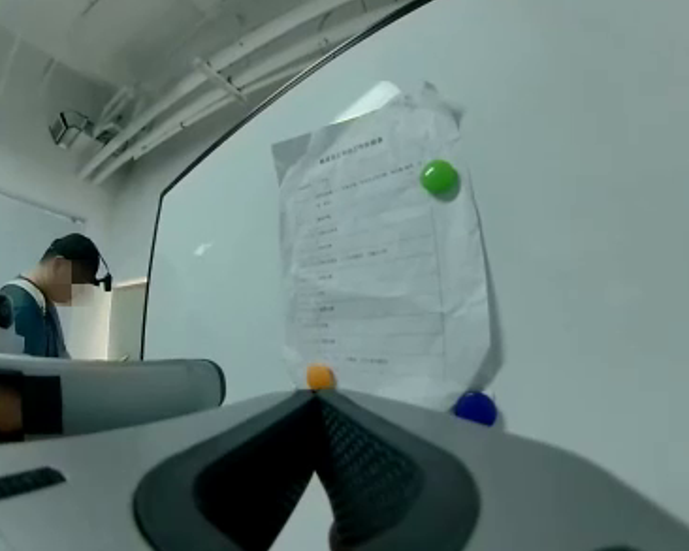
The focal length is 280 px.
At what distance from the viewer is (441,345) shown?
218mm

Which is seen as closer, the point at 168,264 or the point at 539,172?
the point at 539,172

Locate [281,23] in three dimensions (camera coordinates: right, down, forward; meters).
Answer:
(-0.309, -1.371, 1.191)

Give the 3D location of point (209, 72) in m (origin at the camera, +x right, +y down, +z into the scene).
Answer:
(-0.816, -1.272, 1.403)

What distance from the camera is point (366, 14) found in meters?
1.183

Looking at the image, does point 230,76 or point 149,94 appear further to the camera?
point 149,94

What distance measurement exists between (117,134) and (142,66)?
793 mm

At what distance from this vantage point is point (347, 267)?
0.277 metres

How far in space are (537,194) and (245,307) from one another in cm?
34.7

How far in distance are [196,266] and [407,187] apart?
1.316 feet

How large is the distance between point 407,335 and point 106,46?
3.430m

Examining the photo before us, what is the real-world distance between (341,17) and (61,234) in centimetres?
326.2

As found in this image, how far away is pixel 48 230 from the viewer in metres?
1.987

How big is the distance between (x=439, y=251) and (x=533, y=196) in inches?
3.28

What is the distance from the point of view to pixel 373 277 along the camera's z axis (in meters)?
0.259

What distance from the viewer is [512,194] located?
0.655ft

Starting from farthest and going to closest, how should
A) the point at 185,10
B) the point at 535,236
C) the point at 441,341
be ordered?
the point at 185,10 > the point at 441,341 > the point at 535,236

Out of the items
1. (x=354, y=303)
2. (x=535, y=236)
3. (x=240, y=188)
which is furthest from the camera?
(x=240, y=188)

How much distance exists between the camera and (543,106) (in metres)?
0.188

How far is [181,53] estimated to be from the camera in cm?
191.0

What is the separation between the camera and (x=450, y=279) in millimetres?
221

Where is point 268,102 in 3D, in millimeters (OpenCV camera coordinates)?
(-128, -302, 432)

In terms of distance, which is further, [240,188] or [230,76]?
[230,76]
